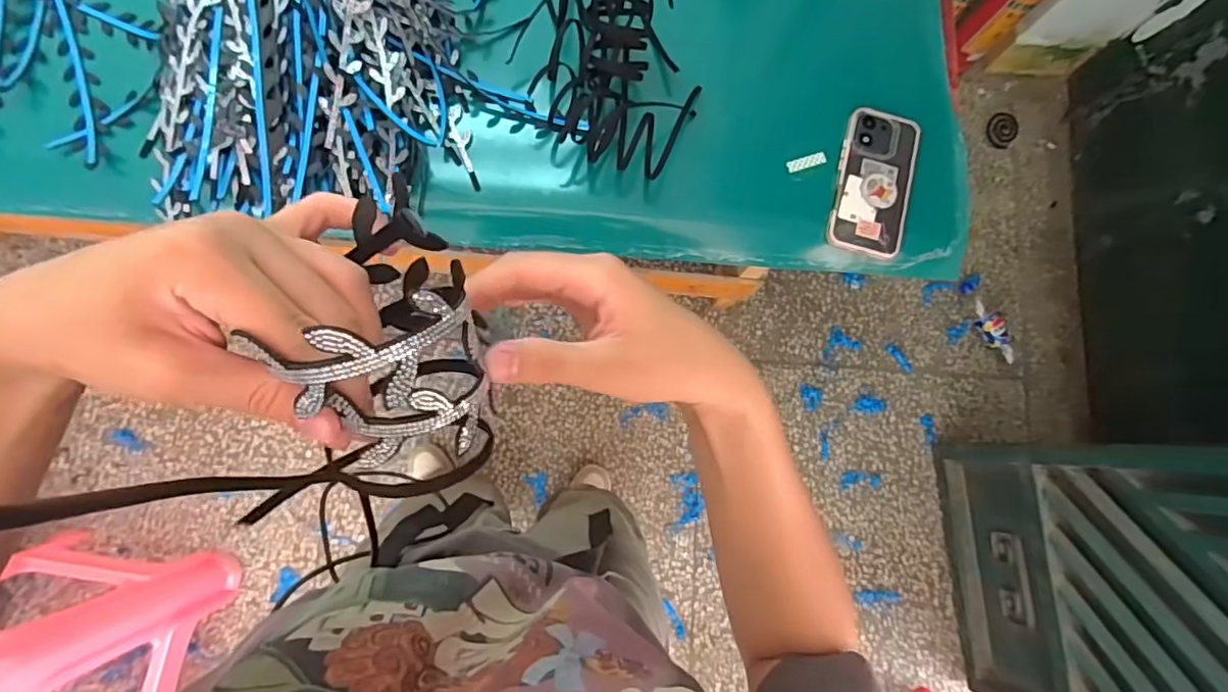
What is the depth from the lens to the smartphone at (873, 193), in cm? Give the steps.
Edges: (886, 112), (861, 252)
Physical size across the line of sight ≈ 15.7 cm
Size in the image = √((886 - 861)² + (252 - 112)²) = 142 px
Focal length ≈ 580 px
Distance = focal length × physical size / size in the image = 580 × 15.7 / 142 = 64.1 cm
